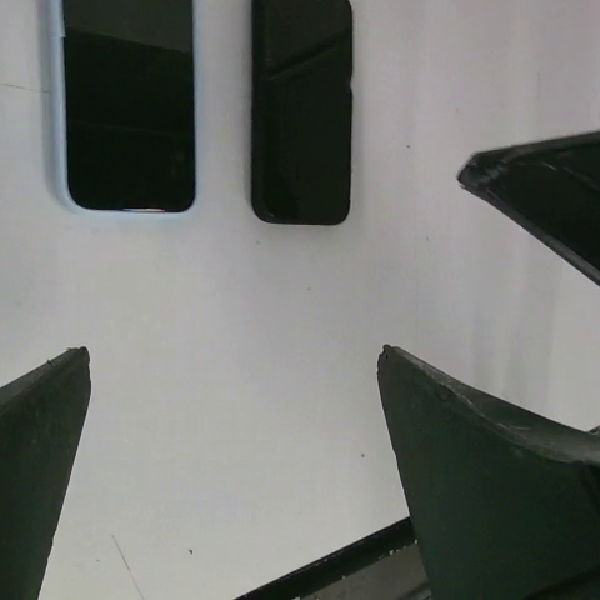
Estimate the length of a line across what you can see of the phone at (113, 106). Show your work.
True span ≈ 7.3 cm
Edge pixels: (52, 107), (194, 105)
Span in pixels = √((194 − 52)² + (107 − 105)²) = 142 px
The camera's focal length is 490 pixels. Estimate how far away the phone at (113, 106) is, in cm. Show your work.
Distance = focal length × true span ÷ span in pixels = 490 × 7.3 ÷ 142 = 25.2 cm
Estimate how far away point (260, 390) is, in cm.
31.8
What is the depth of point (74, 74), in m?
0.228
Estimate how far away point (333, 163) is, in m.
0.326
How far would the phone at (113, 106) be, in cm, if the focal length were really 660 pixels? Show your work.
Distance = focal length × true span ÷ span in pixels = 660 × 7.3 ÷ 142 = 33.9 cm
